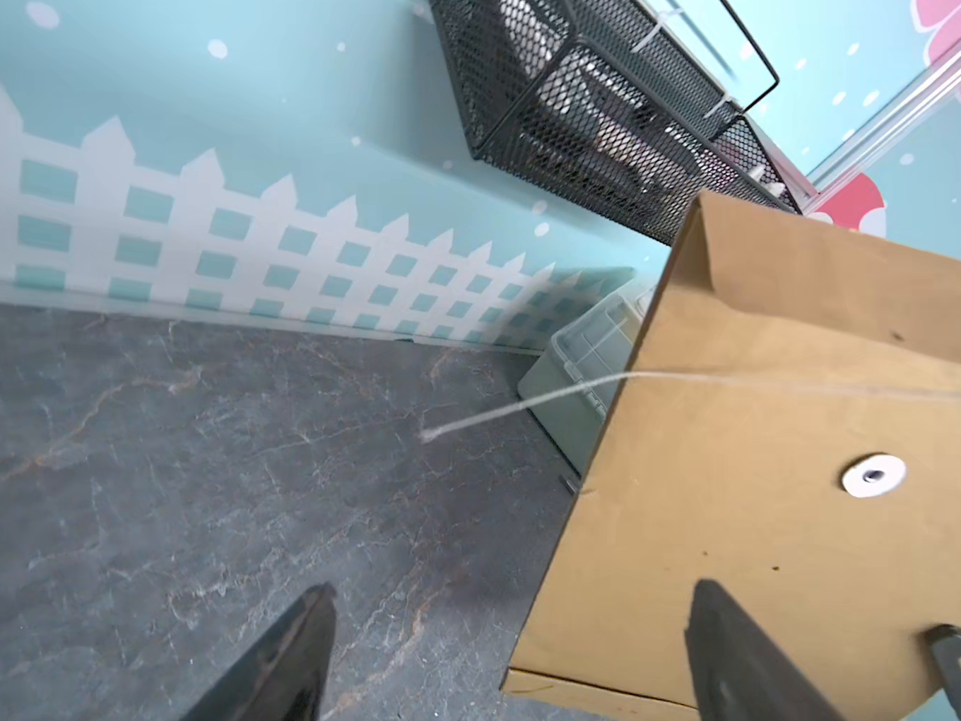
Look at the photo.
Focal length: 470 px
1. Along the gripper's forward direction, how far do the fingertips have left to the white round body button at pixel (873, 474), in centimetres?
~9.0 cm
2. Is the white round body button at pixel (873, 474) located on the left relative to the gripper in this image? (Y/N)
N
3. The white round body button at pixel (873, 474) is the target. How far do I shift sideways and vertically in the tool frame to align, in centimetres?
right 15.0 cm, down 4.5 cm
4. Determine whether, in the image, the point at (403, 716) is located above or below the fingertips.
below
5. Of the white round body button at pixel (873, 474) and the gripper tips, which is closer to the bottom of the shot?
the gripper tips
